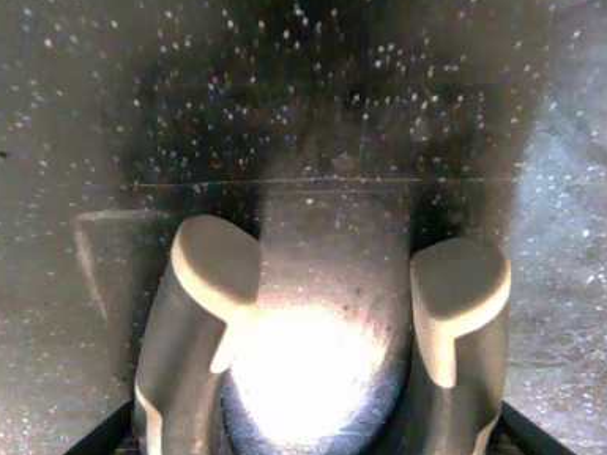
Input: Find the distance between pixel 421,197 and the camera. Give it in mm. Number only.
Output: 75
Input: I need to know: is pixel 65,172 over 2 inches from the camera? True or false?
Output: true
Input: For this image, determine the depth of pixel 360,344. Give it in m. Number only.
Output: 0.090
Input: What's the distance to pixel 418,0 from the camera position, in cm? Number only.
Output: 6.3
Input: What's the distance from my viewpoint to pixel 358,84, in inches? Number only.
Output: 2.7
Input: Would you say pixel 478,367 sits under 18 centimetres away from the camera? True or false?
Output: true
